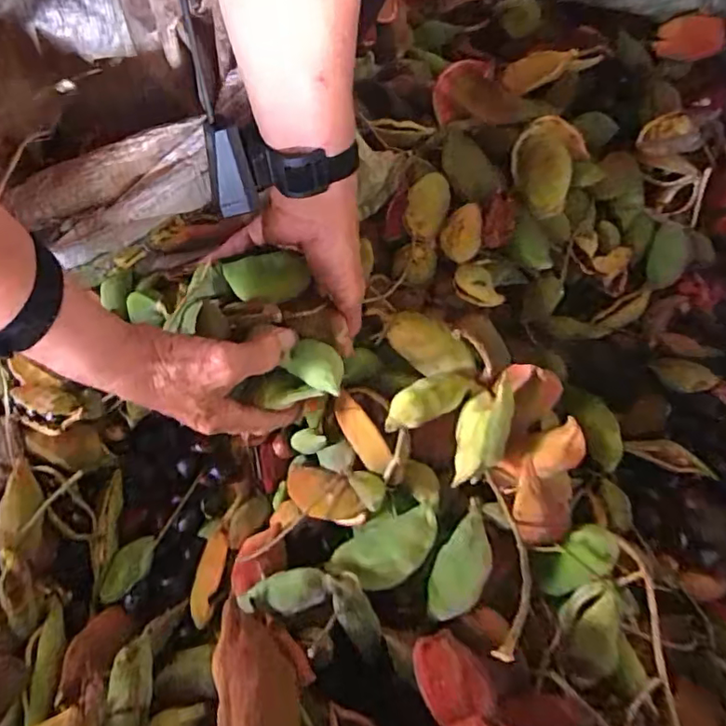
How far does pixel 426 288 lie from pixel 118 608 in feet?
1.295

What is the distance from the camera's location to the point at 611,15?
63.9 cm

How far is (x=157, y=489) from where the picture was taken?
21.22 inches

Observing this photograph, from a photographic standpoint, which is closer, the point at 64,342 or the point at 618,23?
the point at 64,342

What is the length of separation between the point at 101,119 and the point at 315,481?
435mm

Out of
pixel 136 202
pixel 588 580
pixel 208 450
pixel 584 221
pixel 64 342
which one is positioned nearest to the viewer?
pixel 64 342

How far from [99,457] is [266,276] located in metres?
0.244

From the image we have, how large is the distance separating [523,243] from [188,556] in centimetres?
41.8

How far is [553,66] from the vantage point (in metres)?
0.588

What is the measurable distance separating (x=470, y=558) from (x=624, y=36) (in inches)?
22.96

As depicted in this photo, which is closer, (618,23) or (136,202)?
(136,202)

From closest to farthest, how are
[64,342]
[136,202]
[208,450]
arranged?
[64,342], [136,202], [208,450]

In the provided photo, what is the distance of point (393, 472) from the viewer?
0.483 m

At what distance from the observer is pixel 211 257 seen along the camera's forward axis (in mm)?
455

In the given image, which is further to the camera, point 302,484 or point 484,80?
point 484,80

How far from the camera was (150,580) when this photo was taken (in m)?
0.507

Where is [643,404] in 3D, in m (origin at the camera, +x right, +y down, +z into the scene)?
(0.276, 0.032, 0.652)

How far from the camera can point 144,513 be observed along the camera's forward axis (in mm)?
535

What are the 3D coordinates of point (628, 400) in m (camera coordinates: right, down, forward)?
(0.261, 0.029, 0.649)

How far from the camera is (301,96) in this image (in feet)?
1.083

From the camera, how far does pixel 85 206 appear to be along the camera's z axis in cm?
37.2

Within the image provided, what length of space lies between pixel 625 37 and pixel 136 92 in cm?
55.3

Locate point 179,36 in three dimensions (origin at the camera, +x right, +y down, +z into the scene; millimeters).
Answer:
(-137, -245, 371)
